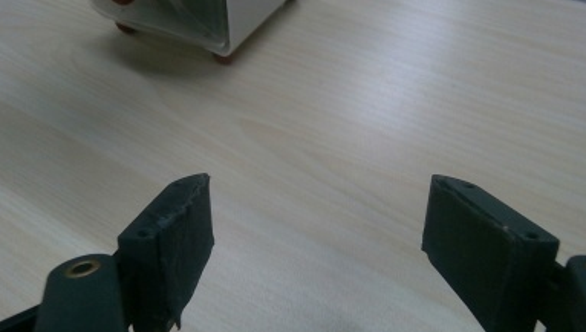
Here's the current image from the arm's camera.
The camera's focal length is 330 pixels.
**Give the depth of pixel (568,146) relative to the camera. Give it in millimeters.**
220 millimeters.

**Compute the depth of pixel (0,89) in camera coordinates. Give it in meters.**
0.221 meters.

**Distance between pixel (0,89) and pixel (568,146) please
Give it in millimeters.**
380 millimeters.

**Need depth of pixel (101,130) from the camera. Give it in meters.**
0.203 meters.

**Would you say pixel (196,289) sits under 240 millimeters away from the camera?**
Yes.

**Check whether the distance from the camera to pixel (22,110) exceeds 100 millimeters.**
Yes.

